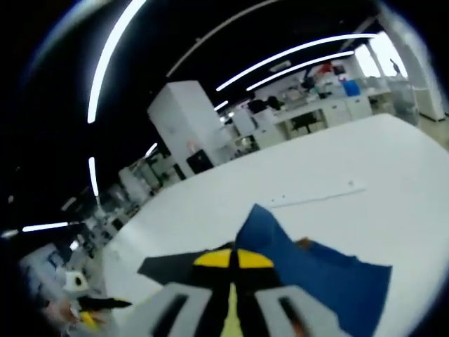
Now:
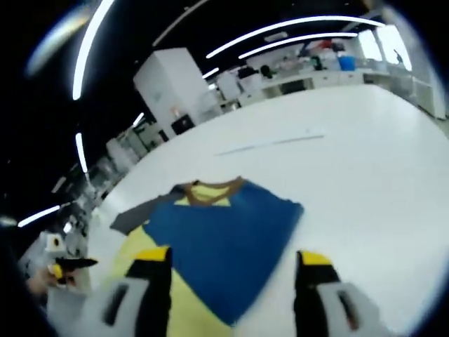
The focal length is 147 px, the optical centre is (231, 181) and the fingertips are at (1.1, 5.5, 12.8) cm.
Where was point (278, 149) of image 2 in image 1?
[322, 206]
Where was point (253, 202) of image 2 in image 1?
[332, 267]
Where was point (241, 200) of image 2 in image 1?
[317, 263]
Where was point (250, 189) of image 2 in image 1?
[323, 251]
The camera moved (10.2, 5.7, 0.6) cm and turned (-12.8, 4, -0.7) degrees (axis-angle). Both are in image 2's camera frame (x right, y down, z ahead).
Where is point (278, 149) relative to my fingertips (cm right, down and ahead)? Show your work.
In image 1: (322, 206)
Lens distortion: too large to triangulate
Depth by eye ≈ 29.2 cm
Right of the camera ≈ 10.0 cm
Down from the camera ≈ -6.8 cm
From the fingertips = (right, down, depth) - fingertips = (10.0, -6.8, 29.2) - (1.1, 5.5, 12.8) = (8.9, -12.3, 16.4) cm
If I closed now, would that point be between the fingertips? no
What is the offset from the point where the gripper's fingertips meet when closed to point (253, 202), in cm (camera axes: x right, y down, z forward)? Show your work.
In image 1: (332, 267)
Lens distortion: too large to triangulate
Depth by eye ≈ 20.2 cm
Right of the camera = (x - centre x) · depth / focal length = (253 - 231) · 20.2 / 147 = 3.0 cm
Down from the camera = (y - centre y) · depth / focal length = (202 - 181) · 20.2 / 147 = 2.9 cm
From the fingertips = (right, down, depth) - fingertips = (3.0, 2.9, 20.2) - (1.1, 5.5, 12.8) = (1.9, -2.6, 7.4) cm
If I closed now, would that point be between the fingertips? no
